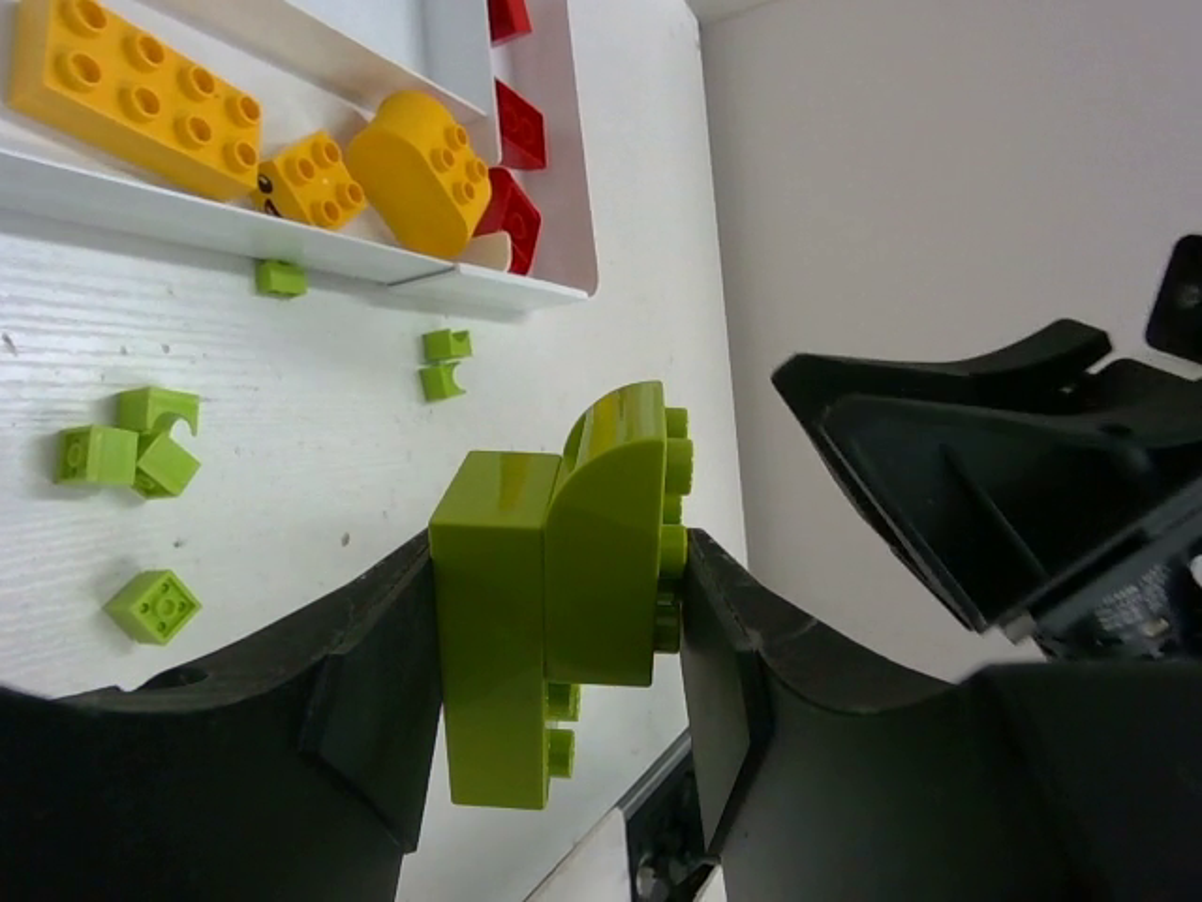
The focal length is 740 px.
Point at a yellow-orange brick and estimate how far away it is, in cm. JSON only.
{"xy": [307, 186], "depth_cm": 26.1}
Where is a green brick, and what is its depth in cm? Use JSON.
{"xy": [153, 609], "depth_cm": 21.2}
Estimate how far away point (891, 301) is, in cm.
76.2
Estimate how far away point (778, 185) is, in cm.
80.9
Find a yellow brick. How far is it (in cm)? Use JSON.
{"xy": [94, 76], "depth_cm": 19.8}
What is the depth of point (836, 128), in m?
0.78
